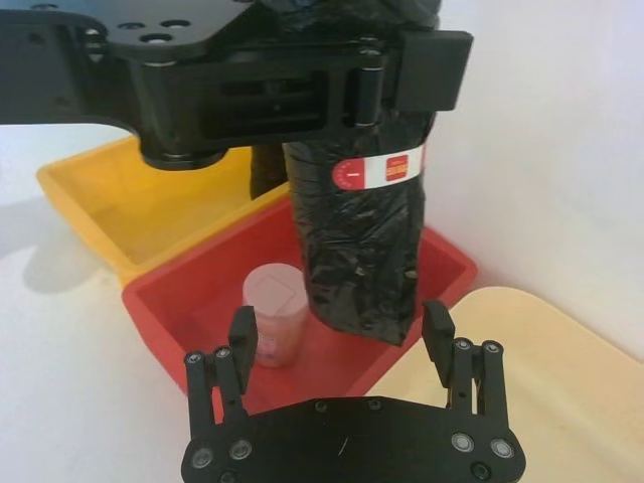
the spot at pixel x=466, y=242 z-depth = 36 cm.
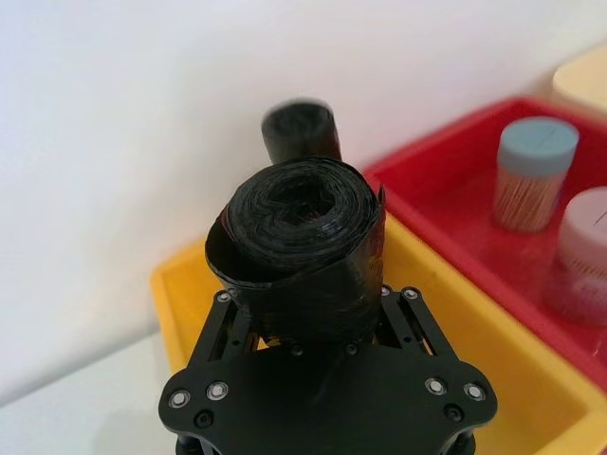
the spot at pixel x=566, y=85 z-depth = 37 cm.
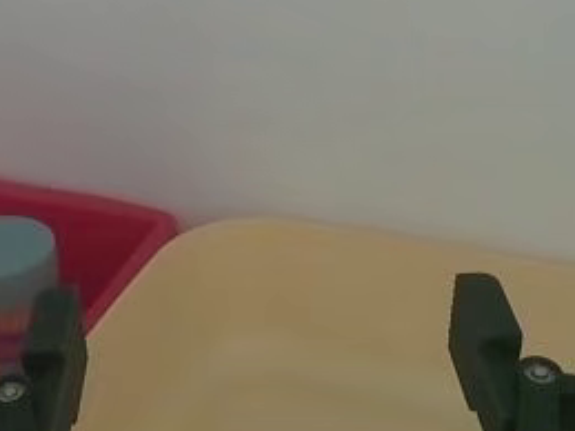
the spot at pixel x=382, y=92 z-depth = 40 cm.
